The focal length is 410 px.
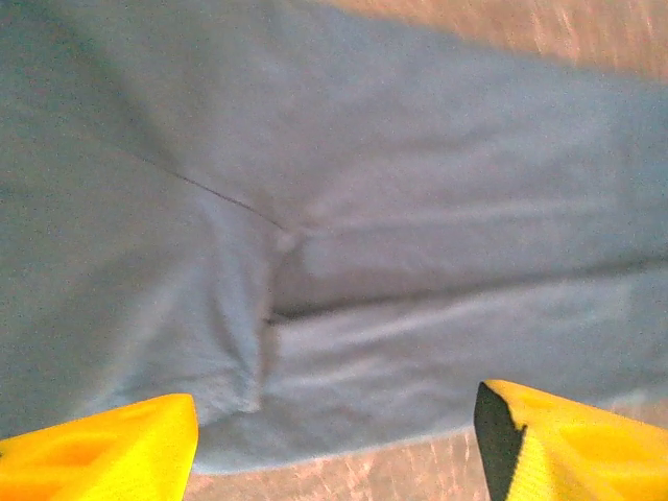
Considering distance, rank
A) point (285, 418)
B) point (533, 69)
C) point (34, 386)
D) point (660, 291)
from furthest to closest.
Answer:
point (660, 291)
point (533, 69)
point (285, 418)
point (34, 386)

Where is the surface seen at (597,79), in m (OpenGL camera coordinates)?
(0.182, 0.117, -0.276)

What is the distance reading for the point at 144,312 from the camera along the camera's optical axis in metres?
0.20

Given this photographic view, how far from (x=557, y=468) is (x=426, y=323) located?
19.4 centimetres

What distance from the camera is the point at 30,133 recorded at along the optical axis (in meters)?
0.17

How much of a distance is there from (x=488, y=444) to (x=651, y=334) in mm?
339

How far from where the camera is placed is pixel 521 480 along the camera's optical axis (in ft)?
0.24

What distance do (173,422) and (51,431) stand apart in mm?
21

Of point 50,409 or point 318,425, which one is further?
point 318,425

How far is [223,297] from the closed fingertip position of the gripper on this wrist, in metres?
0.13

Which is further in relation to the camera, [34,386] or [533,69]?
[533,69]

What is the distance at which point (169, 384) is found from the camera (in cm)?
20.6

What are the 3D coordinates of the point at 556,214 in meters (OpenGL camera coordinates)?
(0.156, 0.025, -0.279)

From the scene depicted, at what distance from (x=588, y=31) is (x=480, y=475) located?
0.31m

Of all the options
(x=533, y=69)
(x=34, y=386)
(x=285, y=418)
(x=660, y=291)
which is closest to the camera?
(x=34, y=386)

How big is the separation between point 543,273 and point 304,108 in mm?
198

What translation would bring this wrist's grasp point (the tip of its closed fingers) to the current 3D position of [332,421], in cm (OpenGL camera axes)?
(0.1, -6.5, -14.7)

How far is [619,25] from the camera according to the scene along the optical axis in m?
0.28

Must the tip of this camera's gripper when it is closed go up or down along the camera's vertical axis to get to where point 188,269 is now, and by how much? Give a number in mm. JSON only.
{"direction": "up", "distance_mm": 26}

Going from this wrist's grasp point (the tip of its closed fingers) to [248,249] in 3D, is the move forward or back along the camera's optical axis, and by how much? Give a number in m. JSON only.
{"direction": "forward", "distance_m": 0.117}

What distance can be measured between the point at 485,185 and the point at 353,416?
0.16 meters

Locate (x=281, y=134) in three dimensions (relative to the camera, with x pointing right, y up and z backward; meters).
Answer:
(-0.024, 0.060, -0.208)

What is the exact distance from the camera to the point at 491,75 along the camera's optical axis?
0.25m

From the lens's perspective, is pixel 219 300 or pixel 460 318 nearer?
pixel 219 300

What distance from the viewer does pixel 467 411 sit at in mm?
276

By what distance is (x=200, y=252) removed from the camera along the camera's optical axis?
203 mm

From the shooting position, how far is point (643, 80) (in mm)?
290
